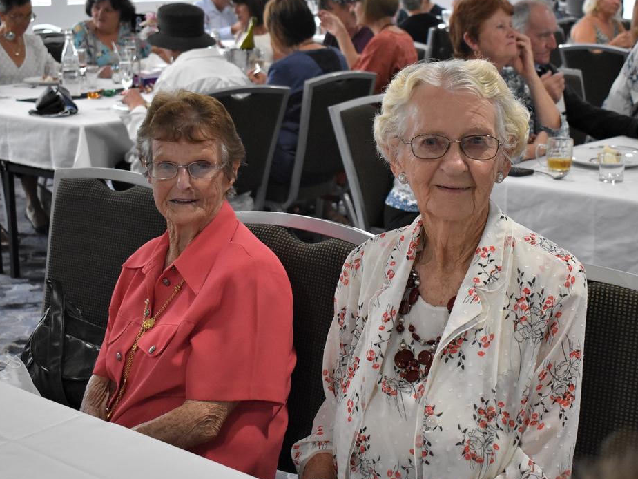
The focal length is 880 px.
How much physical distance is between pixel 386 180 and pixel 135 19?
3414mm

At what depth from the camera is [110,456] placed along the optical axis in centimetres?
124

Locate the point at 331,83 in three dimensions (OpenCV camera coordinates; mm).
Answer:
(55, -704, 3953)

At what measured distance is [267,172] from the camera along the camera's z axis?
3.85 m

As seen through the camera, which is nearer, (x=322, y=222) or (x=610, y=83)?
(x=322, y=222)

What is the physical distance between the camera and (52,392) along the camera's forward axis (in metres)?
1.91

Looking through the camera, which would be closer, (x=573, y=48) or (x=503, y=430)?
(x=503, y=430)

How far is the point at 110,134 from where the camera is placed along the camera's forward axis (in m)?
3.91

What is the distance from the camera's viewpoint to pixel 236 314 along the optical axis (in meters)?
1.65

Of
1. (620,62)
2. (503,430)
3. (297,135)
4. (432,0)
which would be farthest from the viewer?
(432,0)

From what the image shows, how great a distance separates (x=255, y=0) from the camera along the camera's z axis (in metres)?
6.54

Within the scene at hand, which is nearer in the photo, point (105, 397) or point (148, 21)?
point (105, 397)

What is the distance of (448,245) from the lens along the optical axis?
5.05 ft

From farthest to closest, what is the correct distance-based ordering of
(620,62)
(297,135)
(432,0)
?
1. (432,0)
2. (620,62)
3. (297,135)

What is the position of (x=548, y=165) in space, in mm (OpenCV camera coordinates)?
(717, -231, 2746)

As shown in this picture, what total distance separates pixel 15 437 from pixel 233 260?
0.55 m

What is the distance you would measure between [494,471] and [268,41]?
5.02 metres

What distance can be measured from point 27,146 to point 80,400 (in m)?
2.37

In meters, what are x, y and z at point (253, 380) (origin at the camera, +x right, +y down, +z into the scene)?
(-0.12, 0.26, 1.63)

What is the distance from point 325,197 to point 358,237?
124 inches

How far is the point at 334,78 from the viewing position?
3.91m

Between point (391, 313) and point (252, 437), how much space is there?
39 cm

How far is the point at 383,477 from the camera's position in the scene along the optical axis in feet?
4.78
